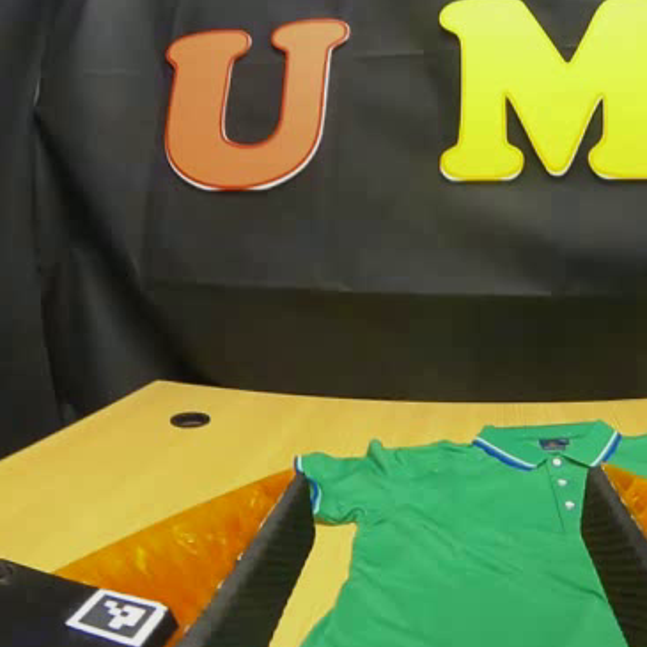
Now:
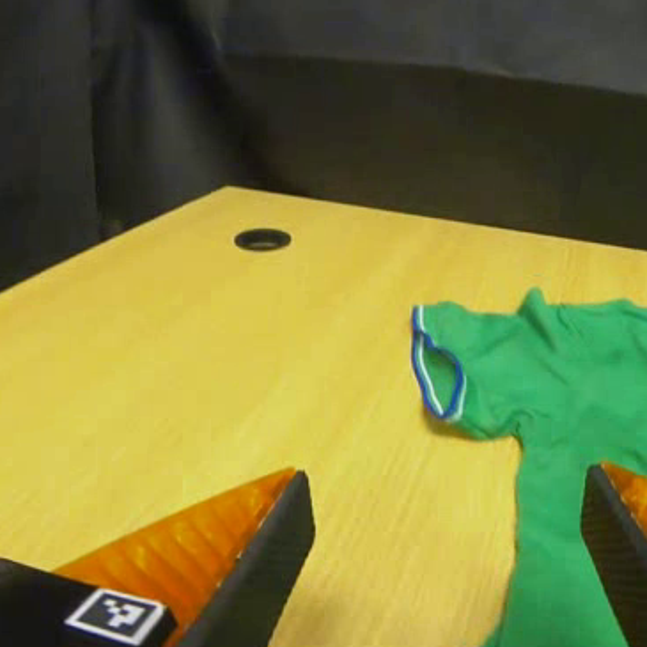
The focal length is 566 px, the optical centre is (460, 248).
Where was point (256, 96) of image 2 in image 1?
[171, 309]
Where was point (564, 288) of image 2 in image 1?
[404, 436]
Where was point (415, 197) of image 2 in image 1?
[298, 380]
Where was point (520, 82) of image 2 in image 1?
[359, 291]
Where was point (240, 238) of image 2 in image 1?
[173, 419]
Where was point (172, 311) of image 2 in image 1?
[137, 469]
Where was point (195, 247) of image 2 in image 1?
[139, 427]
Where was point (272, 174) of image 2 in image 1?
[192, 371]
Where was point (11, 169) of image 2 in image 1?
out of view
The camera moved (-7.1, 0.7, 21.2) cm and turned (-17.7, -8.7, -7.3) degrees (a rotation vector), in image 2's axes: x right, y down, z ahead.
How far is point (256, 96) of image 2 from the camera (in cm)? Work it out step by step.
Same point in image 1: (171, 309)
Lens distortion: too large to triangulate
Depth by eye ≈ 59.4 cm
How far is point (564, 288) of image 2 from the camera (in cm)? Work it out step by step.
Same point in image 1: (404, 436)
Lens distortion: too large to triangulate
Depth by eye ≈ 47.3 cm
